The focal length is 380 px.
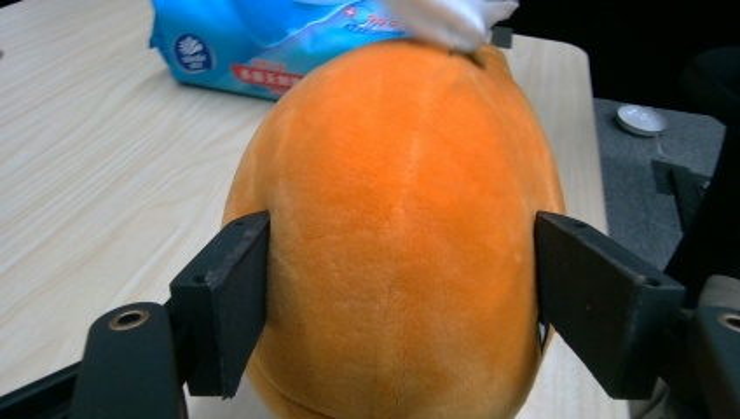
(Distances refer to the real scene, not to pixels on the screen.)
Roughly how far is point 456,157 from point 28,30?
48.1cm

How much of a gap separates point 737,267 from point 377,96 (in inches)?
14.17

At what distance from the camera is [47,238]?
0.661ft

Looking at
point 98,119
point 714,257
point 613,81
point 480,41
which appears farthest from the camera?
point 613,81

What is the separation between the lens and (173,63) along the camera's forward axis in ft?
0.941

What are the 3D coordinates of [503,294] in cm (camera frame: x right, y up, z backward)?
(2.8, -1.8, -7.9)

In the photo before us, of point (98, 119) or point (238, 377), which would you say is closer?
point (238, 377)

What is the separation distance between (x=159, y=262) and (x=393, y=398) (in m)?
0.165

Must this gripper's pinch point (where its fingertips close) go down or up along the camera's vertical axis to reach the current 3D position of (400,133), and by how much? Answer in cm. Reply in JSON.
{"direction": "up", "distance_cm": 2.4}

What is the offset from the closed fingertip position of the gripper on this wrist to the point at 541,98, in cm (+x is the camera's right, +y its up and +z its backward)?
(13.2, 9.9, -19.8)

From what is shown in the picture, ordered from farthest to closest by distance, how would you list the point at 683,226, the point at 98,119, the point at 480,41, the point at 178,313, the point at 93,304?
the point at 683,226, the point at 98,119, the point at 93,304, the point at 480,41, the point at 178,313

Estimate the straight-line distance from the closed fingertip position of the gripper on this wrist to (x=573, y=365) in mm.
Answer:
110

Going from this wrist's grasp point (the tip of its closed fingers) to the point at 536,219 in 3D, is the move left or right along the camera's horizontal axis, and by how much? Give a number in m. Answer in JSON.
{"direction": "right", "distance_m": 0.032}

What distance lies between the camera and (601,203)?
23.1 cm

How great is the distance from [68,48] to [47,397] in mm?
408

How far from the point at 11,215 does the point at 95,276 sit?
2.96 inches

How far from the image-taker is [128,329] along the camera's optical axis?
0.199 feet

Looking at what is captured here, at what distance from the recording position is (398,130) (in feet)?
0.269

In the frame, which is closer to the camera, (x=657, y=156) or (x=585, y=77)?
(x=585, y=77)

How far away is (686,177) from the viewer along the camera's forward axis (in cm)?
122.2

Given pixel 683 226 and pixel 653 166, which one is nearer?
pixel 683 226

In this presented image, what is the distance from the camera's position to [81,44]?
0.352 meters

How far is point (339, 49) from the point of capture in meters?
0.247

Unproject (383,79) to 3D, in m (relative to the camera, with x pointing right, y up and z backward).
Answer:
(0.003, 0.031, -0.090)

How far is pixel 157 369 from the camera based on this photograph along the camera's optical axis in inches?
2.06

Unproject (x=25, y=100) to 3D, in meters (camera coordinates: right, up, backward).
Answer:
(-0.264, 0.084, -0.288)

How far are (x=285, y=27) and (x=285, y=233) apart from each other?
0.701ft
